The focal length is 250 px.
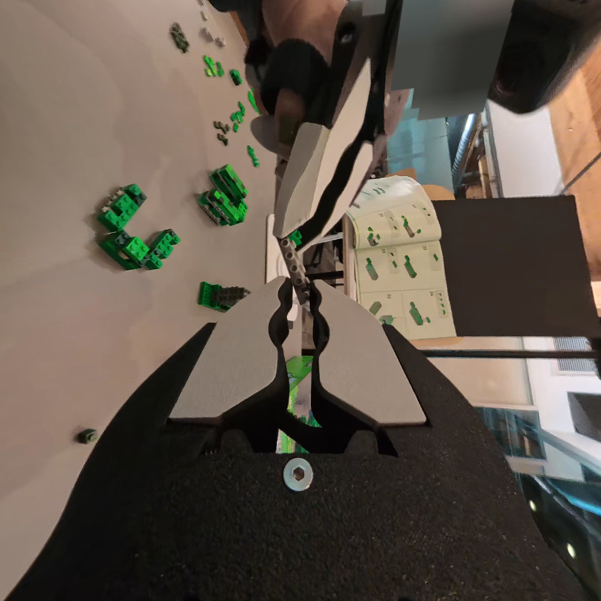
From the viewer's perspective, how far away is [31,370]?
17.8cm

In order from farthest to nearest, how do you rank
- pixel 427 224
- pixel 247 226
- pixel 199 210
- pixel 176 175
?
pixel 427 224
pixel 247 226
pixel 199 210
pixel 176 175

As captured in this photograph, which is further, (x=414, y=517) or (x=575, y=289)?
(x=575, y=289)

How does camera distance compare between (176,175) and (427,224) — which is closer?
(176,175)

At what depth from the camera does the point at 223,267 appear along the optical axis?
38.4 cm

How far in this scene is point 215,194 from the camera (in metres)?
0.329

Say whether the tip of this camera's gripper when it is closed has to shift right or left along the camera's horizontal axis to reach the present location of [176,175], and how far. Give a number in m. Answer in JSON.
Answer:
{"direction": "left", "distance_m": 0.152}

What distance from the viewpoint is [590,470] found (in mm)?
2496

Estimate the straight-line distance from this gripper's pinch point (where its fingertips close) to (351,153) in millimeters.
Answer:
88

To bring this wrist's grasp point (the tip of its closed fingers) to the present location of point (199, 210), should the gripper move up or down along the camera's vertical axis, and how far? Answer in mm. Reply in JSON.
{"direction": "up", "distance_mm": 114}

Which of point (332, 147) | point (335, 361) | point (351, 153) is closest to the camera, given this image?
point (335, 361)

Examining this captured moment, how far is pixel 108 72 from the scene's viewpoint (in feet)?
0.784

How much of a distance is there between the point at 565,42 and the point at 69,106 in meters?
0.325

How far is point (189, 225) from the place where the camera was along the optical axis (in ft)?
1.068

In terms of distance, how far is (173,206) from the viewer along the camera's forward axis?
0.999 feet

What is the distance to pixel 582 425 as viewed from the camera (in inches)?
107.22

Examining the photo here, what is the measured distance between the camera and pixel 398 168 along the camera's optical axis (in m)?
4.388

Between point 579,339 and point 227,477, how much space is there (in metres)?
4.350

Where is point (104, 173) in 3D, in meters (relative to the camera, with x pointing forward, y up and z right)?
(0.231, 0.116, -0.180)

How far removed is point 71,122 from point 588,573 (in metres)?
5.896

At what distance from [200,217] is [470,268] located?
0.498 meters

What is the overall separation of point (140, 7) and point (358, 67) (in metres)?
0.333

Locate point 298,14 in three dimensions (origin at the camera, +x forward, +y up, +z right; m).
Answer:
(0.134, 0.152, -0.001)

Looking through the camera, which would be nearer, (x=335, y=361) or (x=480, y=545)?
(x=480, y=545)

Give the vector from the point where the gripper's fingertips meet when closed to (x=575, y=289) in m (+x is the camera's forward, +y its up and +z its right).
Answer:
(0.332, 0.011, 0.518)

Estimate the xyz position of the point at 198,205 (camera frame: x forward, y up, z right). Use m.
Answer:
(0.342, 0.129, -0.139)

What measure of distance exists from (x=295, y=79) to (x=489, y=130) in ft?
17.341
